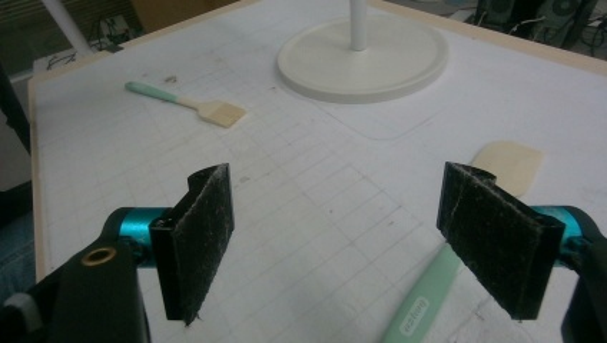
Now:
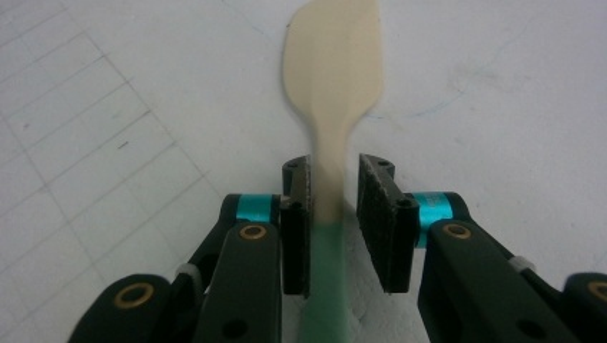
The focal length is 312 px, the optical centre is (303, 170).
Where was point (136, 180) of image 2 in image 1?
[404, 242]
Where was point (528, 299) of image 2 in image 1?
on the gripper
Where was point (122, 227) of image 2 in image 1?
[404, 267]
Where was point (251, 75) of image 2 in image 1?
hidden
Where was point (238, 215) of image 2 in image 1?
on the gripper
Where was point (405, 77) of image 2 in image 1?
[551, 193]
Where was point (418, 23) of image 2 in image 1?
[549, 164]
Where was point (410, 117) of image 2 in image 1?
hidden
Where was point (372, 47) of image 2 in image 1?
[524, 176]
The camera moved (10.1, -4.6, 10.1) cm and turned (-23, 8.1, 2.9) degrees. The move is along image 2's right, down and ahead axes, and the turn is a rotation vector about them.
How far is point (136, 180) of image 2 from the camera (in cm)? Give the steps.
Match in image 1: (404, 242)
Lens distortion: small
With the camera's turn undone = (404, 242) rotated by (23, -8.1, -2.9) degrees = (356, 111)
Shift in x = 356 - 136 = 220 px
Pixels from centre = 356 - 303 = 53 px
Depth = (focal length · move right - pixels from centre · move ahead) / shift = (312 · 10.1 - 53 · 10.1) / 220 = (3151.2 - 535.3) / 220 = 2615.9 / 220 = 11.9 cm
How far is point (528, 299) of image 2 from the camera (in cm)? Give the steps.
Match in image 1: it moves with the camera, so can't triangulate
Depth ≈ 5.0 cm
